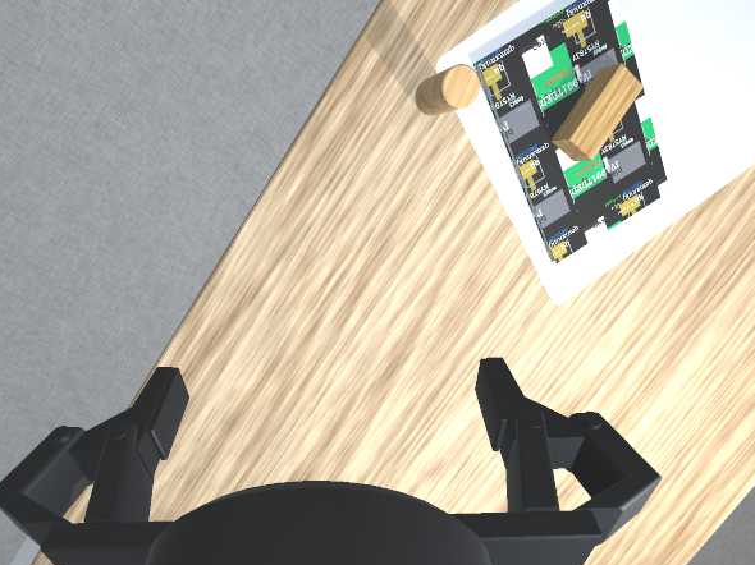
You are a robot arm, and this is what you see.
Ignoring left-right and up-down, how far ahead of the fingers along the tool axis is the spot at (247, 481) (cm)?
19.0 centimetres.
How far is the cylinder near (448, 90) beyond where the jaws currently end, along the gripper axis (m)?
0.305 metres.
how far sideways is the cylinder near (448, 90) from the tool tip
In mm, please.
87 millimetres to the right.
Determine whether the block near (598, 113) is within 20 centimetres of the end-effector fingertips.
No.
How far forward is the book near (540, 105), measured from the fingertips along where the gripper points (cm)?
38.1 centimetres.
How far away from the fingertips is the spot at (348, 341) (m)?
0.351 metres.
